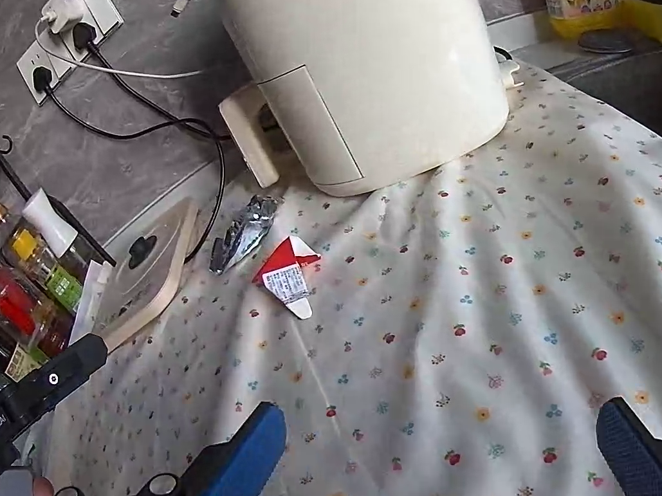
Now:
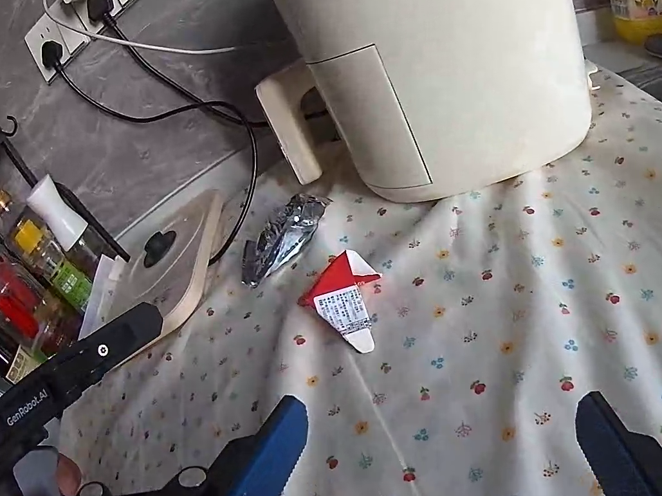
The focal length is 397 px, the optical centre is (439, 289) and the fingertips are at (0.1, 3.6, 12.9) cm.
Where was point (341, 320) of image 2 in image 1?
[284, 292]
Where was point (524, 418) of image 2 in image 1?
[423, 359]
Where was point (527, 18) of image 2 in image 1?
[441, 33]
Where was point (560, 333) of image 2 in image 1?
[457, 290]
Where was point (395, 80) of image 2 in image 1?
[326, 94]
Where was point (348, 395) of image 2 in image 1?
[289, 353]
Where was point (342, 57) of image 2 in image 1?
[281, 77]
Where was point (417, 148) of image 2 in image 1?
[348, 150]
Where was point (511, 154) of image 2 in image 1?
[430, 148]
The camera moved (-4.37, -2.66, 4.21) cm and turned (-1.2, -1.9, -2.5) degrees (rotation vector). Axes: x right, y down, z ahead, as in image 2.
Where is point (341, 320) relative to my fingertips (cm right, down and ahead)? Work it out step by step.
Match in image 1: (284, 292)
Lens distortion: small
Corrected for the turn = (284, 292) rotated by (1.2, 1.9, 2.5) degrees = (299, 277)
Shift in y = 277 - 320 = -43 px
Pixels from centre = 277 - 289 = -12 px
Depth = (focal length · move down - pixels from centre · move ahead) / shift = (397 · (-2.66) - (-12) · 4.21) / (-43) = (-1056.02 - (-50.52)) / (-43) = -1005.5 / (-43) = 23.4 cm
Right of the camera = (x - centre x) · depth / focal length = (341 - 439) · 23.4 / 397 = -5.8 cm
Down from the camera = (y - centre y) · depth / focal length = (320 - 289) · 23.4 / 397 = 1.8 cm
From the fingertips = (right, down, depth) - fingertips = (-5.8, 1.8, 23.4) - (0.1, 3.6, 12.9) = (-5.9, -1.8, 10.5) cm
Would closing now pinch that exact spot? no
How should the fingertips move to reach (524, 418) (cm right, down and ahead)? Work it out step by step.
Match in image 1: (423, 359)
Lens distortion: small
Corrected for the turn = (423, 359) rotated by (1.2, 1.9, 2.5) degrees = (433, 350)
Shift in x = 433 - 524 = -91 px
Pixels from centre = 433 - 439 = -6 px
Depth = (focal length · move right - pixels from centre · move ahead) / shift = (397 · (-4.37) - (-6) · 4.21) / (-91) = (-1734.89 - (-25.26)) / (-91) = -1709.63 / (-91) = 18.8 cm
Right of the camera ≈ 4.3 cm
Down from the camera ≈ 6.4 cm
From the fingertips = (right, down, depth) - fingertips = (4.3, 6.4, 18.8) - (0.1, 3.6, 12.9) = (4.2, 2.8, 5.9) cm
Would closing now pinch that exact spot? no
